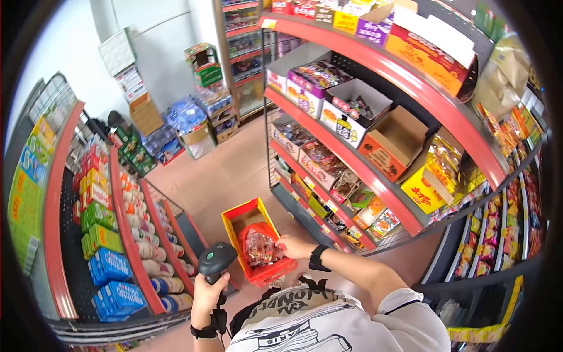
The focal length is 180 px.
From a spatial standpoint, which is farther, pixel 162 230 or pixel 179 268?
pixel 162 230

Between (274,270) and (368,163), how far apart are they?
554 millimetres

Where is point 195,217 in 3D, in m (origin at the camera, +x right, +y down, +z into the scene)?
(-0.708, 0.352, 1.374)

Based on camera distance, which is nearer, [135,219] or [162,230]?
[135,219]

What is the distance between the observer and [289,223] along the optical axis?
54.36 inches

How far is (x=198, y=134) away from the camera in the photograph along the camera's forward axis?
1.51 meters

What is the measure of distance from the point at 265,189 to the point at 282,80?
1041 millimetres

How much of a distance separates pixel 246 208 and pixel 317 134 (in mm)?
489

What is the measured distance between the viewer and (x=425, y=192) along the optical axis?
1.160 feet

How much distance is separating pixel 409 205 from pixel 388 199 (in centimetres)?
6.7

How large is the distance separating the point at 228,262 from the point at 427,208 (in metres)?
0.52

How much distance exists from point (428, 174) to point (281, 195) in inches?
43.90

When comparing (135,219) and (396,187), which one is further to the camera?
(135,219)

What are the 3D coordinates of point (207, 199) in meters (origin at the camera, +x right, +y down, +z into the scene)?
(-0.606, 0.205, 1.427)

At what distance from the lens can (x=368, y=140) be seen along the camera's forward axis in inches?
16.87

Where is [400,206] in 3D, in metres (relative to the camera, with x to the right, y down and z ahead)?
(0.336, 0.086, 0.415)

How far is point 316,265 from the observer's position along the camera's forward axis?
1.403 ft

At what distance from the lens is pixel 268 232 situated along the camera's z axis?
2.723 ft

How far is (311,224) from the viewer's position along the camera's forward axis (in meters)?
1.21

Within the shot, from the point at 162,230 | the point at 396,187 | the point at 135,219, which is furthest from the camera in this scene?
the point at 162,230

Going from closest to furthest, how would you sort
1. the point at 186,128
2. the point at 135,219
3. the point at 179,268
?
the point at 135,219, the point at 179,268, the point at 186,128

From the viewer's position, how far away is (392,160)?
1.297 ft

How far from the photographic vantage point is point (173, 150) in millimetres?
1617
